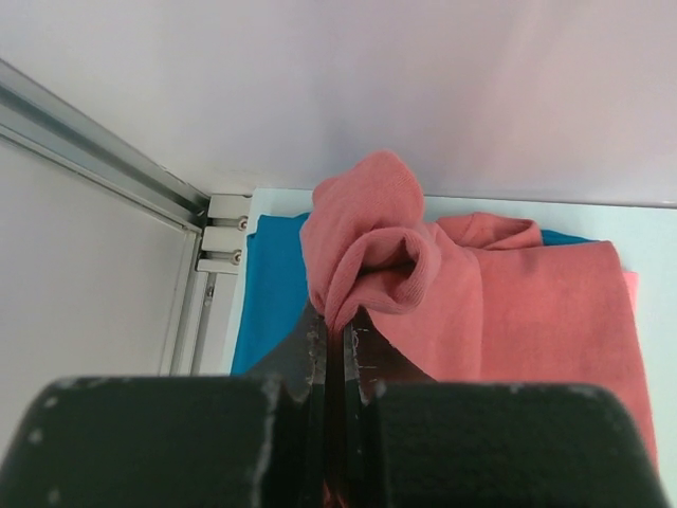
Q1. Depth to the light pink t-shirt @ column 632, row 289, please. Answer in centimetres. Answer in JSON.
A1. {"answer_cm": 25.6}

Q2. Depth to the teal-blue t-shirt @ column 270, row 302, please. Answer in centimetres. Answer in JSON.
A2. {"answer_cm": 28.1}

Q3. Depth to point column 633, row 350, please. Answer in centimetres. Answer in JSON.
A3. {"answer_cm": 22.7}

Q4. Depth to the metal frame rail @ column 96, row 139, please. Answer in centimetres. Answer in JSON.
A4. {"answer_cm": 26.1}

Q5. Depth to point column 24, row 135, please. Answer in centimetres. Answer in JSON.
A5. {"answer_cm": 22.6}

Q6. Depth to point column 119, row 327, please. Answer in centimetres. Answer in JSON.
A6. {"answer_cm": 31.1}

